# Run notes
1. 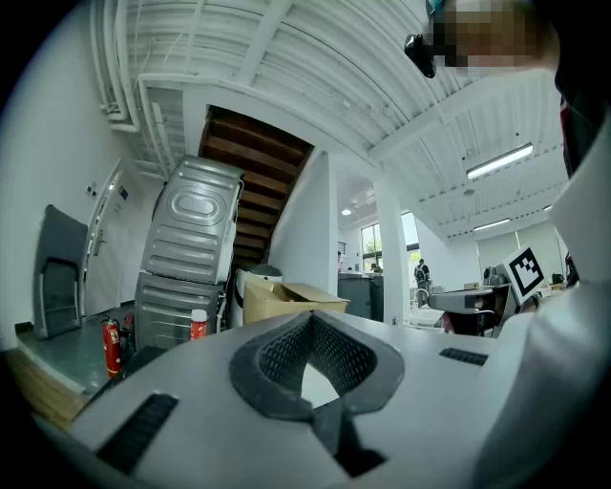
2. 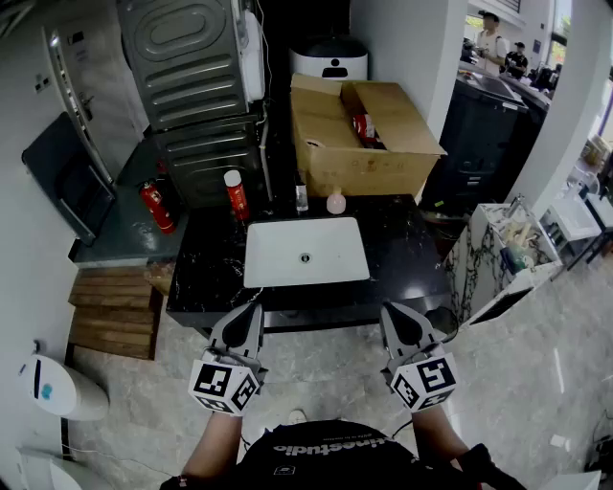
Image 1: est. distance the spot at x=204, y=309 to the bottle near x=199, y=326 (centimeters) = 35.3
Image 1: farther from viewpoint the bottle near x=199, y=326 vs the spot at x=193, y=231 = spot at x=193, y=231
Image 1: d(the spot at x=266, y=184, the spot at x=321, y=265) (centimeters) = 126.0
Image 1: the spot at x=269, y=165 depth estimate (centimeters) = 159.7
